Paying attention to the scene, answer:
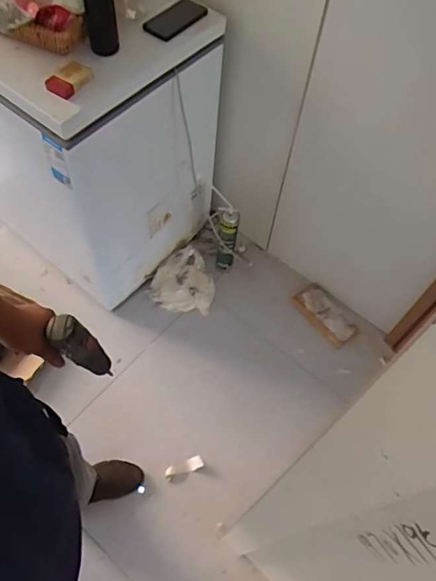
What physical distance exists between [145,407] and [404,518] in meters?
1.262

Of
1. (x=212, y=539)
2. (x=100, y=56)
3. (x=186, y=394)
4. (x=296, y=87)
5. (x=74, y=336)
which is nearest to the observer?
(x=74, y=336)

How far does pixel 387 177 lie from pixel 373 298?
0.535 metres

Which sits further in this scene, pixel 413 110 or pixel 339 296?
pixel 339 296

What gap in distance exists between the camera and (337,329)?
5.783 ft

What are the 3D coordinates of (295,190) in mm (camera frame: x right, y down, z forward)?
(257, -332, 1644)

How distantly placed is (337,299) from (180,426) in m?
0.732

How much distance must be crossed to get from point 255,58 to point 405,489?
3.940 ft

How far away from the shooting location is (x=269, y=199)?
1738 millimetres

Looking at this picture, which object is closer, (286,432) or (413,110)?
(413,110)

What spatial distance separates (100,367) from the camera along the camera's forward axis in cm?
86.7

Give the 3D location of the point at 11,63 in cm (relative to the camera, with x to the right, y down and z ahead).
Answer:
(-46.6, -51.2, 110.4)

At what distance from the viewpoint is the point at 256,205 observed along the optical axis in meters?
1.793

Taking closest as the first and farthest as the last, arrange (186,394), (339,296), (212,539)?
1. (212,539)
2. (186,394)
3. (339,296)

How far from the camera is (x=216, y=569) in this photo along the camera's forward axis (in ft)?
4.530

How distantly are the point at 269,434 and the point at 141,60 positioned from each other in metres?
1.101

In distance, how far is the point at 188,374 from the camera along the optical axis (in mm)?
1642

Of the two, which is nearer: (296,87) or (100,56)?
(100,56)

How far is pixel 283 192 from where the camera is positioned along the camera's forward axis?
5.513 feet

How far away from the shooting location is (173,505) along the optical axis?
1486 mm

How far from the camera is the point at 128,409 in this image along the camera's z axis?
1.564 meters

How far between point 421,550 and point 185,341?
1.350 metres

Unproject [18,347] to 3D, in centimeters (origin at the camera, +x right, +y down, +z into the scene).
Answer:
(-29.6, 8.4, 73.9)
